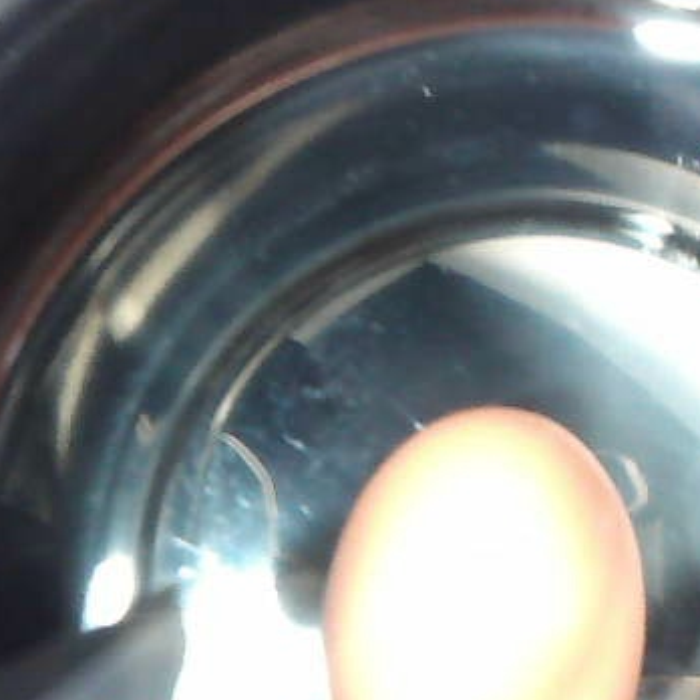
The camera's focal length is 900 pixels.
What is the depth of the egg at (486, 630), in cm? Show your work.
Real span ≈ 3.9 cm
Edge pixels: (324, 639), (646, 623)
Apparent span = √((646 − 324)² + (639 − 623)²) = 322 px
Distance from the camera = focal length × real span / apparent span = 900 × 3.9 / 322 = 10.9 cm
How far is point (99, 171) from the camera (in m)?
0.121
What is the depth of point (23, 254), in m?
0.120
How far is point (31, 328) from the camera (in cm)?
12.7
